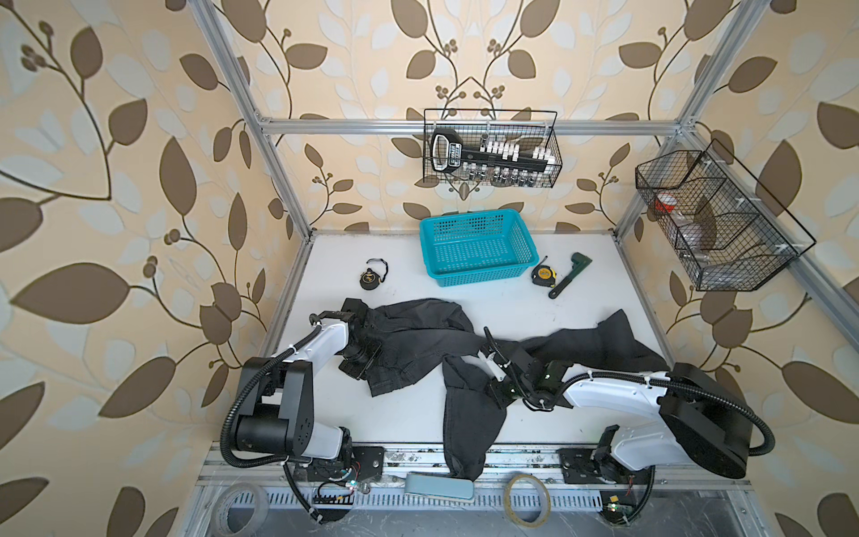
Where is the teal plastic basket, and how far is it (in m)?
(478, 247), 1.192 m
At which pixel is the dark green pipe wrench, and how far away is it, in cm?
(580, 262), 112.5 cm
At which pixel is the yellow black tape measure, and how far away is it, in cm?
(543, 275), 106.9 cm
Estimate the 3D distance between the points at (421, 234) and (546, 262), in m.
0.445
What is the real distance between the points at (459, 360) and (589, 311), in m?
0.456
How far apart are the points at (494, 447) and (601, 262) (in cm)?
71.4
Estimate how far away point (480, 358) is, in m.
0.822
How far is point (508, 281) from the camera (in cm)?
109.0
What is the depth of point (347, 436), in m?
0.685
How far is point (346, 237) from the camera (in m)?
1.229
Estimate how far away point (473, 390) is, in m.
0.868
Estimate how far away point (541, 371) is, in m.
0.686
